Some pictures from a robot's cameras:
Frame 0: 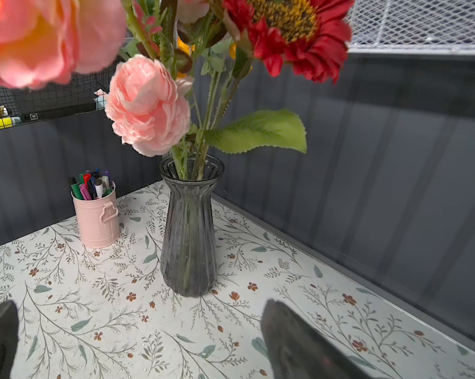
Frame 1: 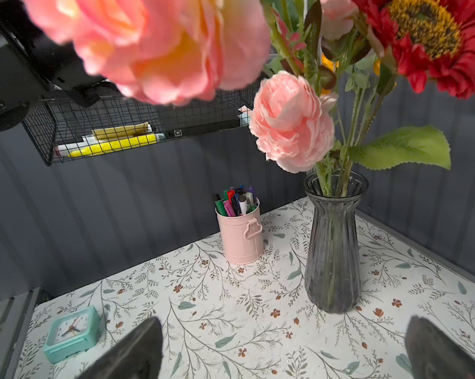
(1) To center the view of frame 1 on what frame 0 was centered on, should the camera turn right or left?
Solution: Right
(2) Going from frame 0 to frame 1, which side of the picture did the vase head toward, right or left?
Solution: Right
